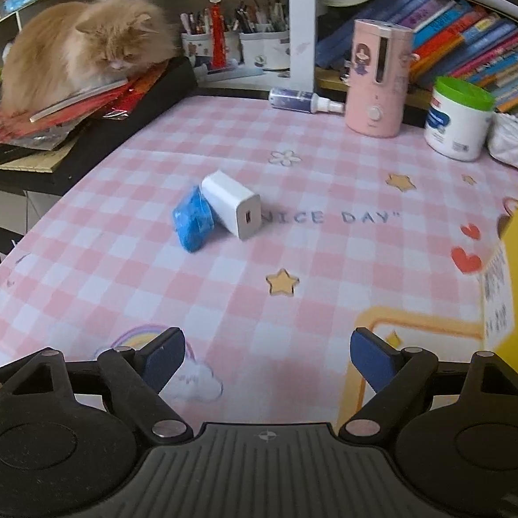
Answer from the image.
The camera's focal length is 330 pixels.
* **the white charger block seen at 234,204/the orange cat seen at 74,47 closer to camera:** The white charger block.
* **viewer distance to the blue packet seen at 192,215:** 11 inches.
